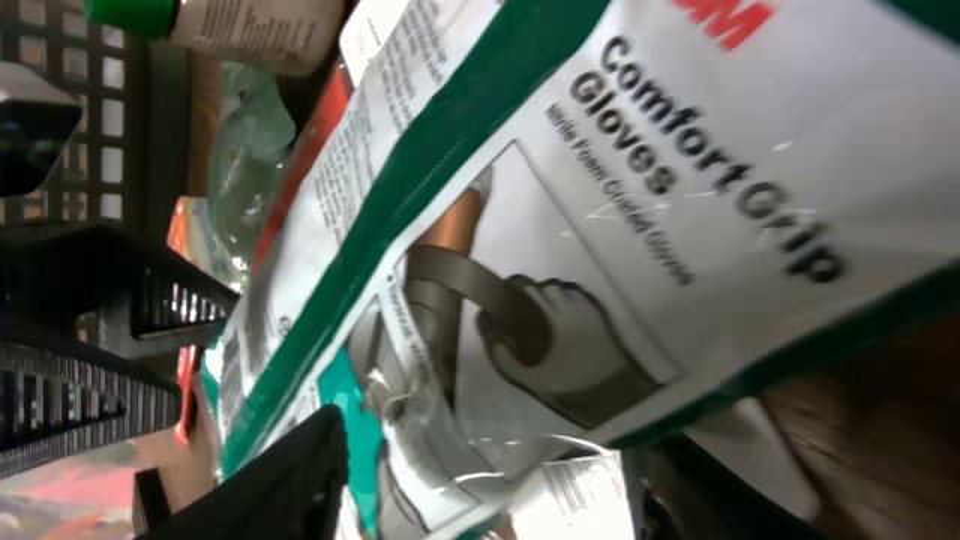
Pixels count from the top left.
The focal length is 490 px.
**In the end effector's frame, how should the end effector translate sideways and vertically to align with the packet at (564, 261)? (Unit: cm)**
right 1.6 centimeters / up 3.6 centimeters

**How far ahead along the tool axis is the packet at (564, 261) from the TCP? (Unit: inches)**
0.3 inches

